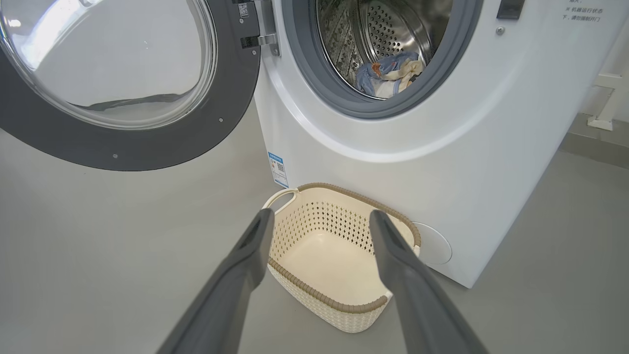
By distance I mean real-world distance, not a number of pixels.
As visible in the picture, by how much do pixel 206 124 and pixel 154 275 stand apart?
0.36 meters

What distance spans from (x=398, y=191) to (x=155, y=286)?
536 mm

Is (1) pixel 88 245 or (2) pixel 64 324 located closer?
(2) pixel 64 324

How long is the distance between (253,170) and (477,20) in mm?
728

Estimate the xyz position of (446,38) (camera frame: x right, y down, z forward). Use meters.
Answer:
(0.159, -0.164, 0.285)

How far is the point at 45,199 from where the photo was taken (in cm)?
79.6

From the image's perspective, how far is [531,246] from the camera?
1.692ft

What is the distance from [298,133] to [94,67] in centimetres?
35.9

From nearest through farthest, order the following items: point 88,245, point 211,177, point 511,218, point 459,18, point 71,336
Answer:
point 459,18 → point 511,218 → point 71,336 → point 88,245 → point 211,177

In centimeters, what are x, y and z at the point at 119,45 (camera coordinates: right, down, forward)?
(-27.8, -18.6, 33.6)

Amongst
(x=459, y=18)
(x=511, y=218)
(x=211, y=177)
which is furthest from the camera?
(x=211, y=177)

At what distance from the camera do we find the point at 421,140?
372 mm

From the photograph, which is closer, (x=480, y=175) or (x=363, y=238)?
(x=480, y=175)

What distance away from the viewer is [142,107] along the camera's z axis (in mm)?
394

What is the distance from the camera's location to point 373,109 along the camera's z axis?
406mm

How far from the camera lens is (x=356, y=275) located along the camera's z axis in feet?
1.64

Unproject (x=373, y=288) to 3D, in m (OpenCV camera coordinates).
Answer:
(0.118, 0.223, 0.474)

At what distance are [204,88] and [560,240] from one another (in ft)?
2.68

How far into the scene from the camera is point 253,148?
98.1 cm

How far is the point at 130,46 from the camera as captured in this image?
344 mm

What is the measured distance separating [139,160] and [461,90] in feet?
1.75

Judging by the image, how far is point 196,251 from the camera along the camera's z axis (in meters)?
0.58

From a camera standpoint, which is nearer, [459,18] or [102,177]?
[459,18]
